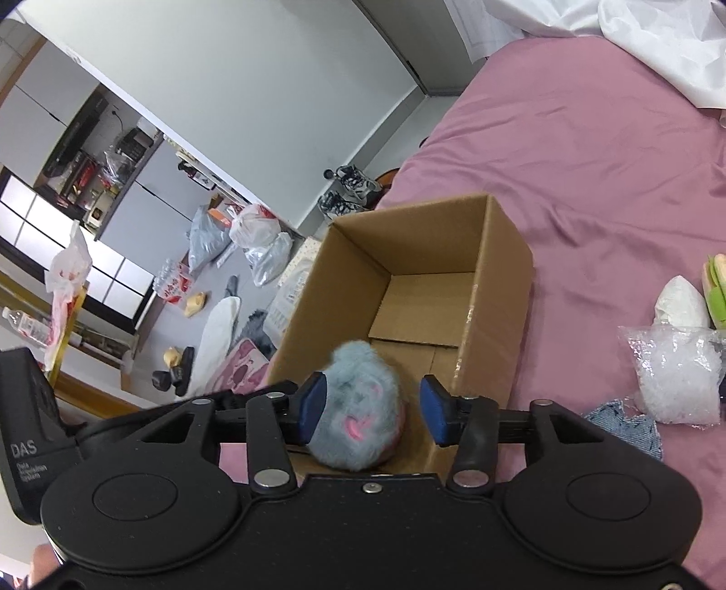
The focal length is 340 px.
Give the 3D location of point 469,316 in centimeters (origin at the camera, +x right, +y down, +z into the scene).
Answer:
(5.1, 0.9, 17.4)

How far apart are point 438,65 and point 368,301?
1.36m

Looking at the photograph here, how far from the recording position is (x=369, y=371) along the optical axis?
9.37 inches

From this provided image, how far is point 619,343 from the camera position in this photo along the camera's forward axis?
0.19 m

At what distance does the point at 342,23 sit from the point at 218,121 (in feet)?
2.20

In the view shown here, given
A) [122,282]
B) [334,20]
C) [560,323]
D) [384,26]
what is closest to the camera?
[560,323]

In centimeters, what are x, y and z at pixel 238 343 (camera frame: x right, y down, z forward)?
(-50.9, 16.9, 121.9)

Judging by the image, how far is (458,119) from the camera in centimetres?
40.4

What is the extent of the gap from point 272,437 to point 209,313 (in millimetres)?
1730

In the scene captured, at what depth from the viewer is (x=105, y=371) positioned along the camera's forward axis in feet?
6.56

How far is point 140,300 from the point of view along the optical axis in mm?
2491

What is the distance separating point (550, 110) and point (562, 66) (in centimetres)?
11.0

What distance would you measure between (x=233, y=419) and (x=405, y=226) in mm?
206

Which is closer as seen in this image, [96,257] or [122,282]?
[96,257]

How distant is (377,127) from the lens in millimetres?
1367

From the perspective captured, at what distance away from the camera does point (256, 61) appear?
3.189 feet

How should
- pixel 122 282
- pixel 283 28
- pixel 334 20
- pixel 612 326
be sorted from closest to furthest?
1. pixel 612 326
2. pixel 283 28
3. pixel 334 20
4. pixel 122 282

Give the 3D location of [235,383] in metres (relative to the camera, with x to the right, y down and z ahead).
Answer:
(-0.462, 0.284, 1.058)

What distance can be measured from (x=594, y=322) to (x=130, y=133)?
2802mm

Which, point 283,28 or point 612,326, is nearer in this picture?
point 612,326

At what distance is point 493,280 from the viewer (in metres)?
0.19

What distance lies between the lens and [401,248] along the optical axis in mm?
289

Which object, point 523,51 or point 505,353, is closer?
point 505,353
